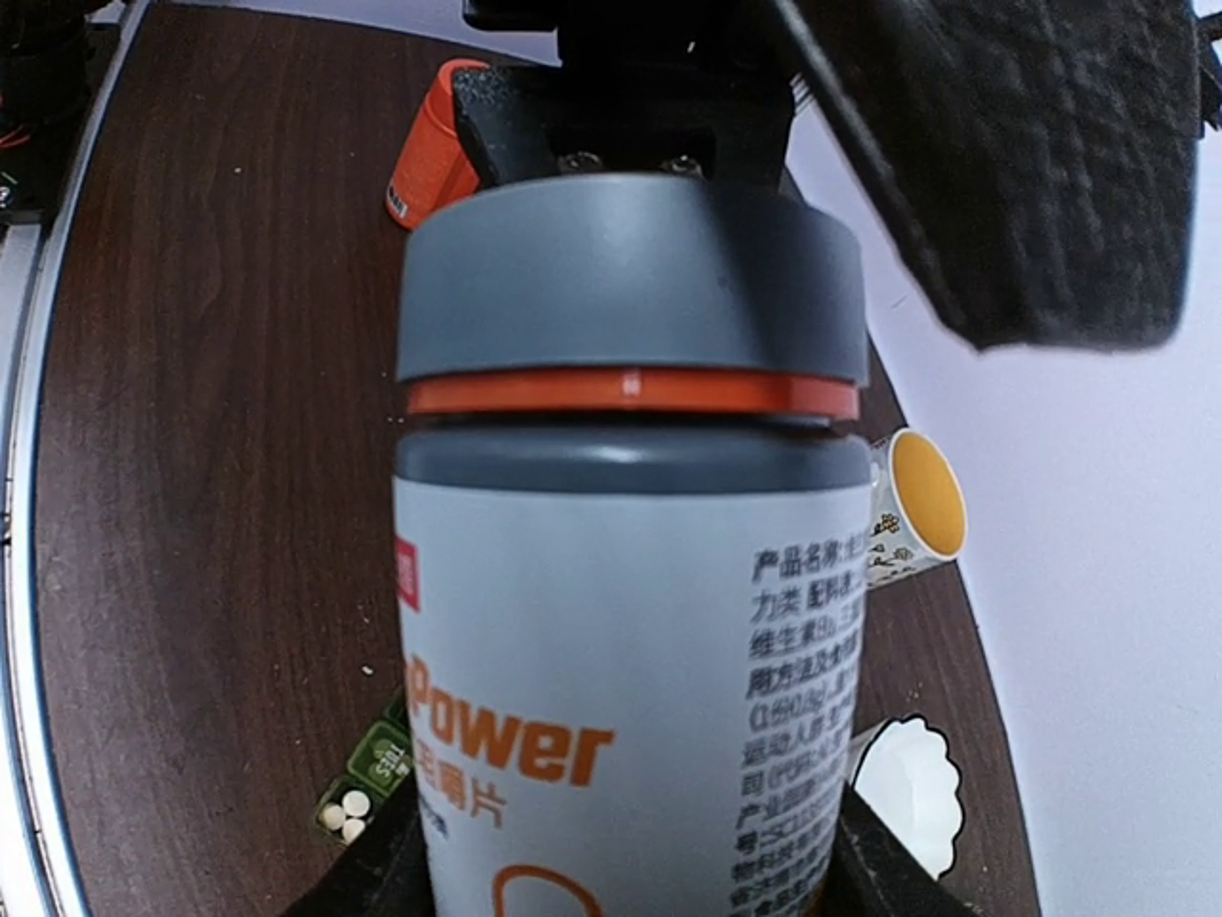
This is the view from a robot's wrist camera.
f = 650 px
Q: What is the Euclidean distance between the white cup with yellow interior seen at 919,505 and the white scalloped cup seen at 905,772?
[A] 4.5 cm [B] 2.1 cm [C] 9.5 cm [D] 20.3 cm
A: [D] 20.3 cm
